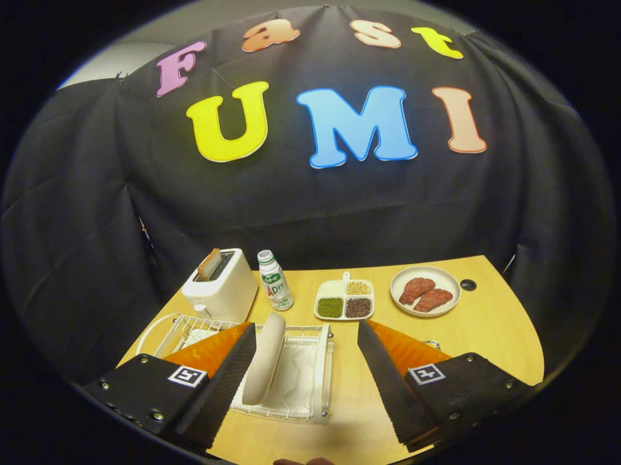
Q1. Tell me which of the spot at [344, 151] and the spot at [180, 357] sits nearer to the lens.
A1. the spot at [180, 357]

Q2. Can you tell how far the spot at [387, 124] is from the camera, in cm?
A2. around 54.2 cm

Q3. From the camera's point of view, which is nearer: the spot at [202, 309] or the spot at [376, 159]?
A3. the spot at [202, 309]

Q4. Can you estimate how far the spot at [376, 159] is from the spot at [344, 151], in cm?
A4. around 10.4 cm

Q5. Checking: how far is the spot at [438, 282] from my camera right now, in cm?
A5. around 53.0 cm

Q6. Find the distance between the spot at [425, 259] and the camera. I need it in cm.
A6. around 73.0 cm

